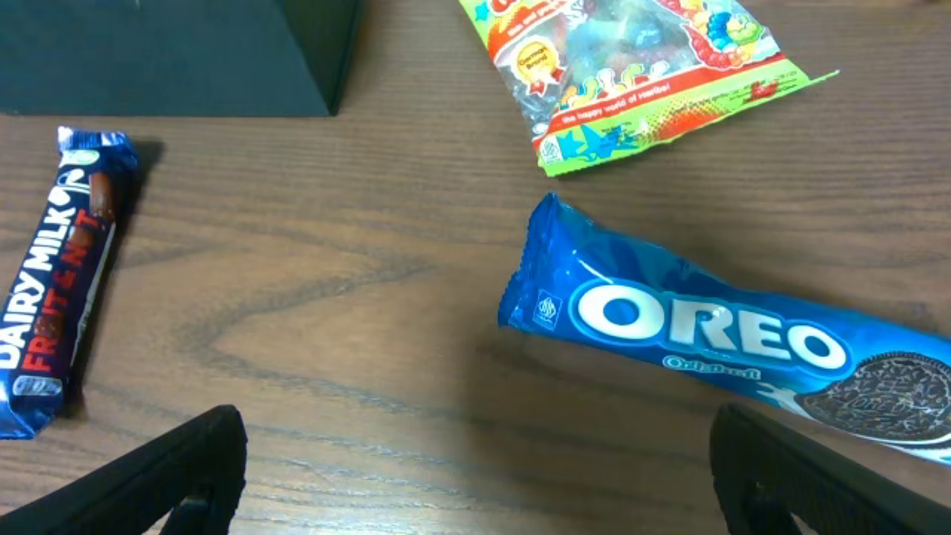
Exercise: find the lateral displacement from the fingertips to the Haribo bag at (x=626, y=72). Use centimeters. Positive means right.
7.3
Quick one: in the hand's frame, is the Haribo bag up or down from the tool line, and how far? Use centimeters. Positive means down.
-6.0
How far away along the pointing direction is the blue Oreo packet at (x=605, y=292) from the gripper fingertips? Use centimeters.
8.2
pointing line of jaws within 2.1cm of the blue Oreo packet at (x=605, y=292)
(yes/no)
No.
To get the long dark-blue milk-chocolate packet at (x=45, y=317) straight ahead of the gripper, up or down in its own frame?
down
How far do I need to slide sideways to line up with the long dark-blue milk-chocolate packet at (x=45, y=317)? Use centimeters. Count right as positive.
-18.1
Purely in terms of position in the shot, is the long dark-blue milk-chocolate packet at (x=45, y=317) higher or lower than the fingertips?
Higher.
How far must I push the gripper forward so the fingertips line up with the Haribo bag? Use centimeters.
17.7
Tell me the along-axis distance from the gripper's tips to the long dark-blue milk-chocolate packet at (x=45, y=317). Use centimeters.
10.1
